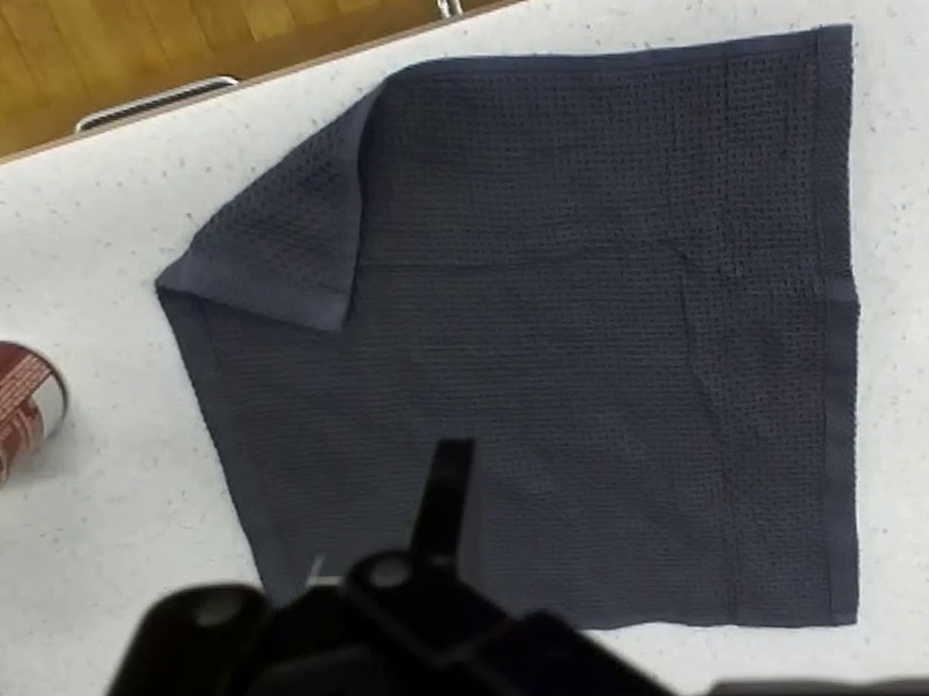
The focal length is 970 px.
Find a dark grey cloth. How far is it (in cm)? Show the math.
Location: (553, 347)
Opposite edges: (176, 340), (857, 325)
Size in the image = √((857 − 176)² + (340 − 325)²) = 681 px
Actual size ≈ 34.7 cm
Distance = focal length × actual size ÷ size in the image = 970 × 34.7 ÷ 681 = 49.4 cm
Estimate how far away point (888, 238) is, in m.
0.49
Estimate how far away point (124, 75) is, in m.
1.27
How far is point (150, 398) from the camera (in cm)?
51.3
